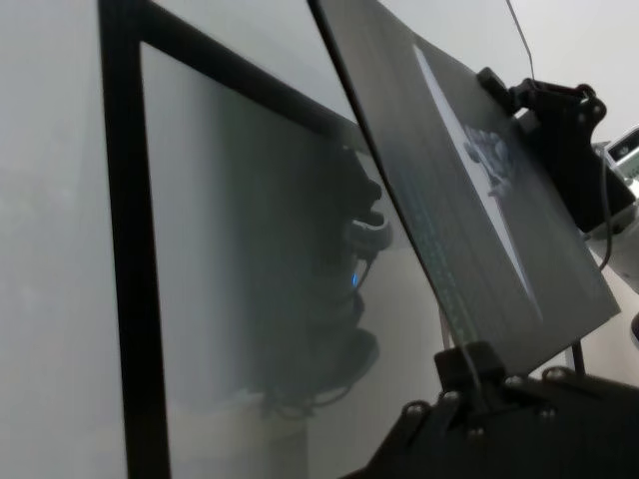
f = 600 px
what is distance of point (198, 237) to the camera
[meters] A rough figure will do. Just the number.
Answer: 0.25
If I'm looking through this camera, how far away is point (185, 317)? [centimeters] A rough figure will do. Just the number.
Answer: 23
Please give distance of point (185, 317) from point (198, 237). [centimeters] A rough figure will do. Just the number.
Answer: 3
